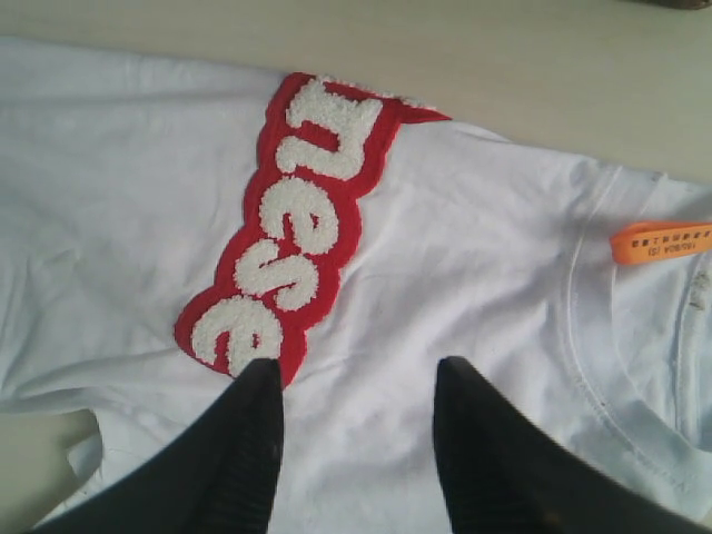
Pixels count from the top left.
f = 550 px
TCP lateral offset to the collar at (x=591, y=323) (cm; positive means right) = 10.7
